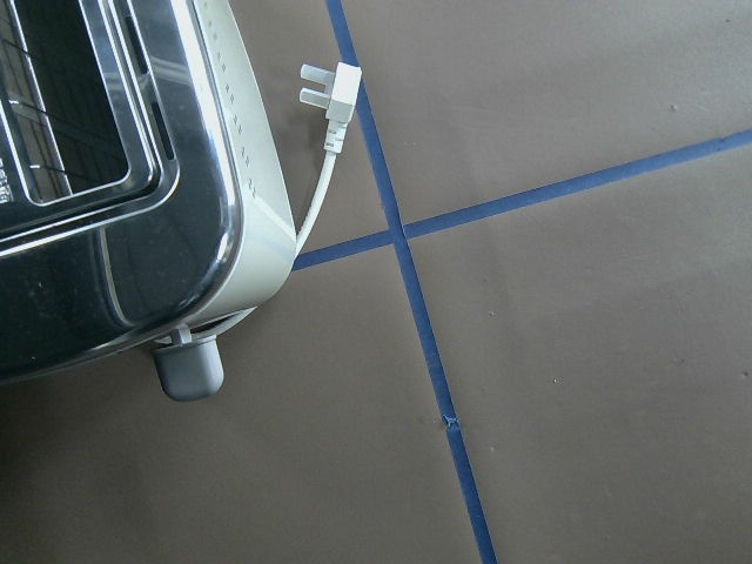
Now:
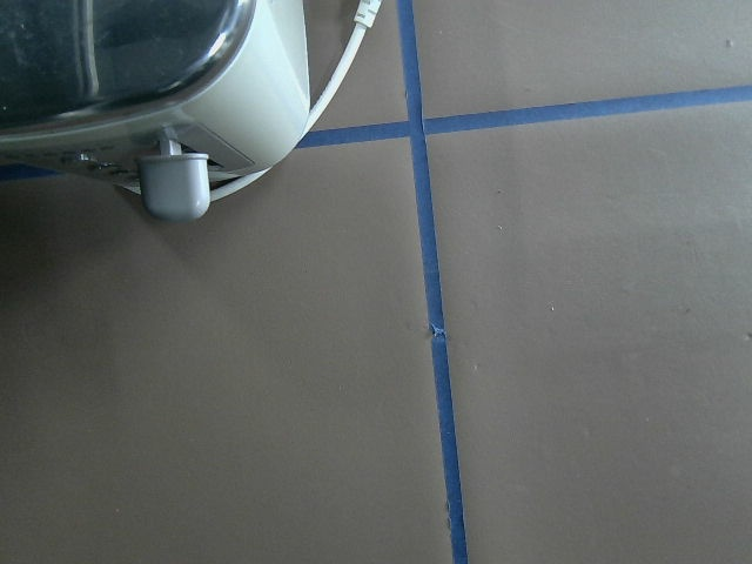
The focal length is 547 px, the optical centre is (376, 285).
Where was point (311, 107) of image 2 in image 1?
[297, 234]
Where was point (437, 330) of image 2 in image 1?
[450, 420]
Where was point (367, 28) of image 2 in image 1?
[337, 154]
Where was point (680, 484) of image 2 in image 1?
[708, 527]
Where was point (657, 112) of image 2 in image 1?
[619, 182]
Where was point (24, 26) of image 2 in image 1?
[41, 284]
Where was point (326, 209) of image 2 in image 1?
[325, 324]
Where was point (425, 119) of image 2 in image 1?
[405, 225]
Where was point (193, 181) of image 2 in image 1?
[206, 362]
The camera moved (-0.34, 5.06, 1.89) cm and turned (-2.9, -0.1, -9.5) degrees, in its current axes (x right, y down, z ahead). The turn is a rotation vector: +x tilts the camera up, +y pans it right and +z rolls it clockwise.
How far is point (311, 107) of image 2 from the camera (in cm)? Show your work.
Same point in image 1: (297, 234)
Lens distortion: small
Corrected for the turn = (297, 234) rotated by (2.9, 0.1, 9.5) degrees = (309, 194)
Disparity in y = 194 - 107 = 87 px
Pixels from centre = 194 - 285 = -91 px
Depth = (focal length * move down - pixels from centre * move ahead) / disparity = (547 * 5.06 - (-91) * 1.89) / 87 = (2767.82 - (-171.99)) / 87 = 2939.81 / 87 = 33.8 cm
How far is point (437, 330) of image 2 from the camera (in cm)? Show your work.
Same point in image 1: (450, 420)
Lens distortion: small
Corrected for the turn = (450, 420) rotated by (2.9, 0.1, 9.5) degrees = (429, 401)
Disparity in y = 401 - 330 = 71 px
Pixels from centre = 401 - 285 = 116 px
Depth = (focal length * move down - pixels from centre * move ahead) / disparity = (547 * 5.06 - 116 * 1.89) / 71 = (2767.82 - 219.24) / 71 = 2548.58 / 71 = 35.9 cm
